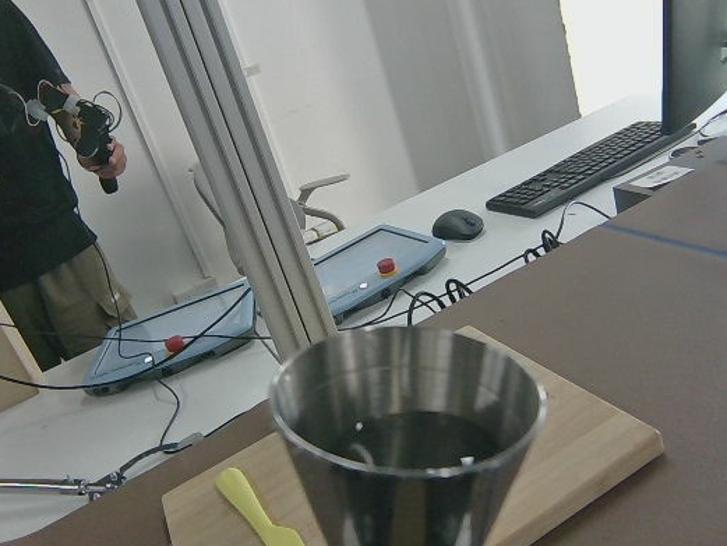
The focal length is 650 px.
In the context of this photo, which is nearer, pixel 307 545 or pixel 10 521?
pixel 307 545

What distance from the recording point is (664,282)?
0.65 meters

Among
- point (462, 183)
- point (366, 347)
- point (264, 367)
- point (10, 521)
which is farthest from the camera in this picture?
point (462, 183)

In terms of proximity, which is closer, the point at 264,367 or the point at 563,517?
the point at 563,517

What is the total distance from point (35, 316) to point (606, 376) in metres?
1.31

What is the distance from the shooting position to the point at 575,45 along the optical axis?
87.49 inches

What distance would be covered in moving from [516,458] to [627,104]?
5.312 feet

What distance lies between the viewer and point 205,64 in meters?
0.54

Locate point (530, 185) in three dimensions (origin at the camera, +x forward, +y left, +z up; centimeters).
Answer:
(126.7, -32.6, 17.2)

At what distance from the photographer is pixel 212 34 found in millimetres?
540

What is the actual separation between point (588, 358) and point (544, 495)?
17.7 centimetres

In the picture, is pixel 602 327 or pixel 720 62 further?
pixel 720 62

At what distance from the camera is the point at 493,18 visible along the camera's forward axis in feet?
8.06

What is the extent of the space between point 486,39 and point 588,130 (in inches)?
43.34

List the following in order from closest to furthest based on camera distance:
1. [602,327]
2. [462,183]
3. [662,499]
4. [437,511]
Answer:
[437,511], [662,499], [602,327], [462,183]

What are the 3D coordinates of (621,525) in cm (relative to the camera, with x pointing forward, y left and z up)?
(41.5, -16.2, -15.8)

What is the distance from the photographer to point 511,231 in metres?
1.13

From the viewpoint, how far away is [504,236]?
111.7 centimetres

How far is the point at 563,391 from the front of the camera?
0.52 metres

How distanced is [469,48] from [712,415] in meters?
2.21

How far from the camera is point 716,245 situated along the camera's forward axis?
0.68 meters

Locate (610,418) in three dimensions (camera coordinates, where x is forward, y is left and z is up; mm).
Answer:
(479, -179, -105)

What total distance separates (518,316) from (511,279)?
8.2 centimetres
